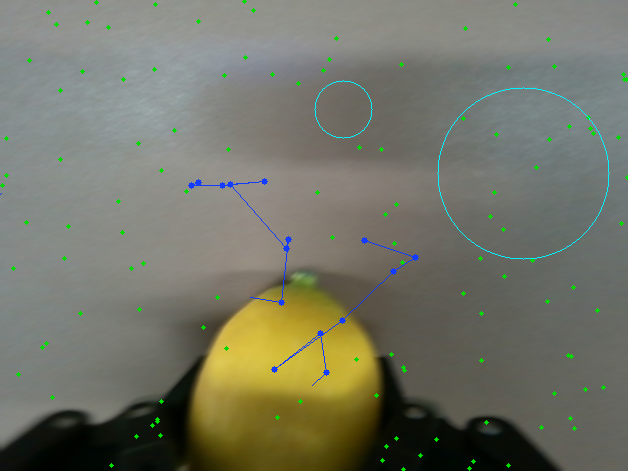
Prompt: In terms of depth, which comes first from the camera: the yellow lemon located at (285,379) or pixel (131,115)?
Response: the yellow lemon located at (285,379)

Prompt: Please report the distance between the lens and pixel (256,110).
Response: about 12.9 centimeters

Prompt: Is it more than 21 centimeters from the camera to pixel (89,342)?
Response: nope

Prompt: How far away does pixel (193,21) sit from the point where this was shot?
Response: about 12.1 centimeters

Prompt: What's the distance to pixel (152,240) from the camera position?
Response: about 14.3 centimeters

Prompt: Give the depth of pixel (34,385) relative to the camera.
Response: about 16.3 centimeters

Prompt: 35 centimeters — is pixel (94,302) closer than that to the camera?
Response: yep

